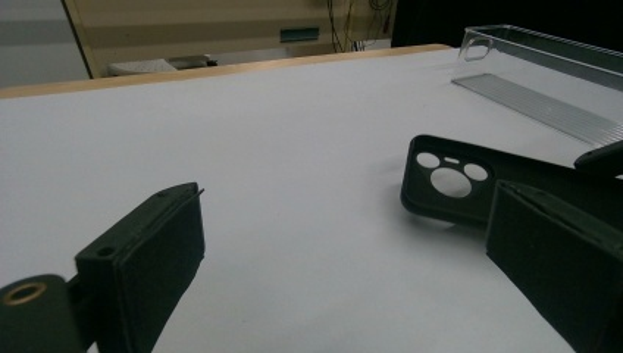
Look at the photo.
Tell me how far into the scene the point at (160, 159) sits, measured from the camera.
0.268 m

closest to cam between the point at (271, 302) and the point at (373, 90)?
the point at (271, 302)

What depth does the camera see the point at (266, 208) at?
0.228 m

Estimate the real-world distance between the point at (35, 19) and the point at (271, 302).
1.387 m

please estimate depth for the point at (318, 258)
0.196 m

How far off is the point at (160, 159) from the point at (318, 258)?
0.162 m

